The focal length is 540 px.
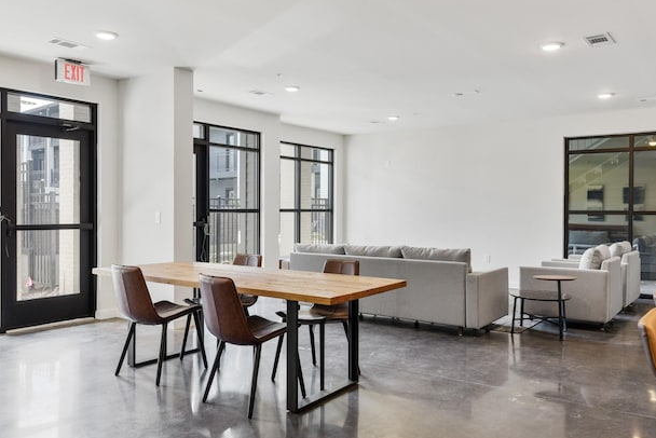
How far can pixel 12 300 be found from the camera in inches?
214

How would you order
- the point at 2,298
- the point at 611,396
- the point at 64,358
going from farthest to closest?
the point at 2,298, the point at 64,358, the point at 611,396

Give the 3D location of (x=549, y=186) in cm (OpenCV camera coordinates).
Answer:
(349, -52, 852)

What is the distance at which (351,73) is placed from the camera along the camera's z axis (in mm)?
5917

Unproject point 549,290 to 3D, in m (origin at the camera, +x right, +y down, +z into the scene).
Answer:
(2.30, 0.74, 5.61)

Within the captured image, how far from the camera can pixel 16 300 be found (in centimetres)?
547

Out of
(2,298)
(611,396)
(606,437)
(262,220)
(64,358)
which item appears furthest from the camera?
(262,220)

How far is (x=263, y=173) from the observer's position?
27.5 feet

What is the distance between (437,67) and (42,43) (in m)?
3.80

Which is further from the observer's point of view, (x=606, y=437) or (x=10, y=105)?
(x=10, y=105)

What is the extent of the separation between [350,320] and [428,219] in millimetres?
6161

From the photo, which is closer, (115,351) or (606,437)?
(606,437)

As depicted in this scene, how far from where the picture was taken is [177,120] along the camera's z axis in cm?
570

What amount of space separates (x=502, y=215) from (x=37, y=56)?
22.9 ft

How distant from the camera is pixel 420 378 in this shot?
3.99 meters

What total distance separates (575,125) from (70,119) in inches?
279

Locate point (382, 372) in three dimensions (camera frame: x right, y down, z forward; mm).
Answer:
(415, 1170, 4115)

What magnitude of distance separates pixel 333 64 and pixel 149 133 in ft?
7.06

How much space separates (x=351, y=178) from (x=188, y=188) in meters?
5.23

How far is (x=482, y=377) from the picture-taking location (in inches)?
158

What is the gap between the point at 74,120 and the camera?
5.95 meters

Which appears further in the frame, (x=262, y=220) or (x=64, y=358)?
(x=262, y=220)

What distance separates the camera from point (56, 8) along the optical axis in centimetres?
400
